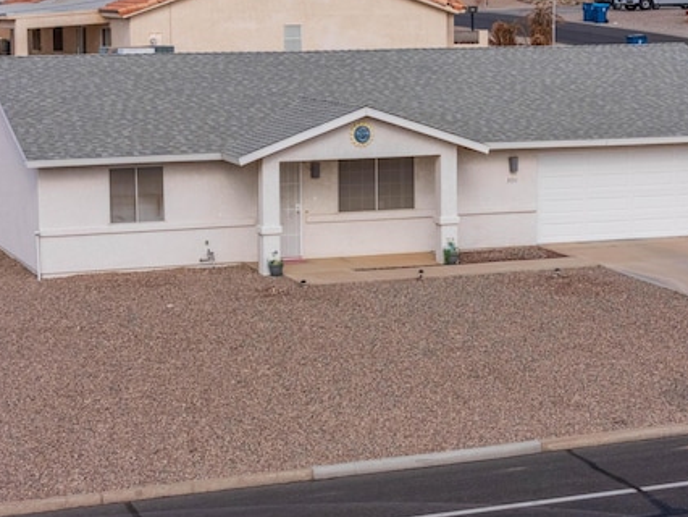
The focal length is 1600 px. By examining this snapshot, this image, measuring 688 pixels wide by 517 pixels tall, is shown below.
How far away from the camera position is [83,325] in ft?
80.9

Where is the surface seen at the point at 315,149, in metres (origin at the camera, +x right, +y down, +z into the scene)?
(-0.51, -1.97, 28.88)

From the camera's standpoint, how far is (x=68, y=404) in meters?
20.3

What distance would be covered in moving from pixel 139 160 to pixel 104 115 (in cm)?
204

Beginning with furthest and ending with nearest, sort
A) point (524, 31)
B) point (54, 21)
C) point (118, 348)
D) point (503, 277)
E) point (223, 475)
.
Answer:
point (524, 31) → point (54, 21) → point (503, 277) → point (118, 348) → point (223, 475)

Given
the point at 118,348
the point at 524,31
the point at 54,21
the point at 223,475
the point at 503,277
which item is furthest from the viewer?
the point at 524,31

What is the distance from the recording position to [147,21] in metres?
43.1

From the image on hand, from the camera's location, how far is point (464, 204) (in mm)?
31089

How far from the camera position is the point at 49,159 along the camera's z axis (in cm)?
2809

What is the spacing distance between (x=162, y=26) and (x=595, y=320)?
862 inches

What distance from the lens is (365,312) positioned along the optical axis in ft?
83.0

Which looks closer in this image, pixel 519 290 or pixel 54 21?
pixel 519 290

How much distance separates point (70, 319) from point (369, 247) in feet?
24.0

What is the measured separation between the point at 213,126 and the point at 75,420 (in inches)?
450

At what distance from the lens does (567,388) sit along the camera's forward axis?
69.3 ft

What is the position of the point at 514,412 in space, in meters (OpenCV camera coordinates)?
(2.15, 1.94, 20.10)

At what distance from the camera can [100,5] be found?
45.8 metres

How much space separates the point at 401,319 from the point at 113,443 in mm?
7074

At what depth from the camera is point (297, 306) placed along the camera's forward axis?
1020 inches

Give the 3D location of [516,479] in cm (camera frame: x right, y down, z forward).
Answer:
(191, 244, 1771)

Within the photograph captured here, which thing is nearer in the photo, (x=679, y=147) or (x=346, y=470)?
(x=346, y=470)

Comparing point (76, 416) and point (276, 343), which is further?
point (276, 343)

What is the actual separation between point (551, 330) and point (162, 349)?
583 cm
